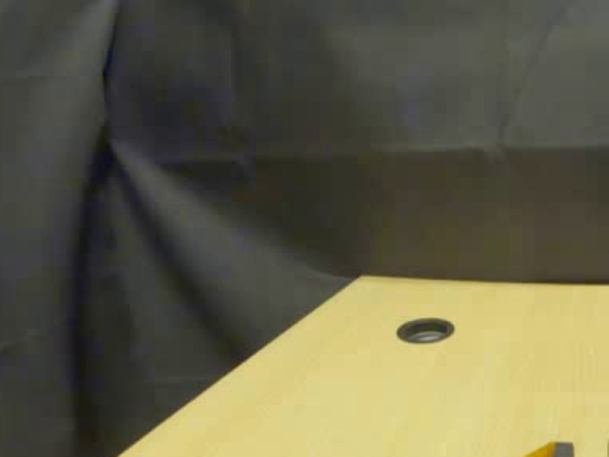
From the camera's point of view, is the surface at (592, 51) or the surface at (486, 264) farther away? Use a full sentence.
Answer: For the surface at (486, 264) versus the surface at (592, 51), the deeper object is the surface at (486, 264).
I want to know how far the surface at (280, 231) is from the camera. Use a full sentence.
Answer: The distance from the camera to the surface at (280, 231) is 71.9 cm.
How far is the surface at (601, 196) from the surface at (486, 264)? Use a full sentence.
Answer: distance from the surface at (601, 196) to the surface at (486, 264) is roughly 17.6 cm
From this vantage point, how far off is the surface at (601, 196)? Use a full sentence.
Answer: The surface at (601, 196) sits 49.5 cm from the camera.
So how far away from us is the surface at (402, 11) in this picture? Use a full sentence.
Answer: Measured from the camera, the surface at (402, 11) is 55.4 cm away.
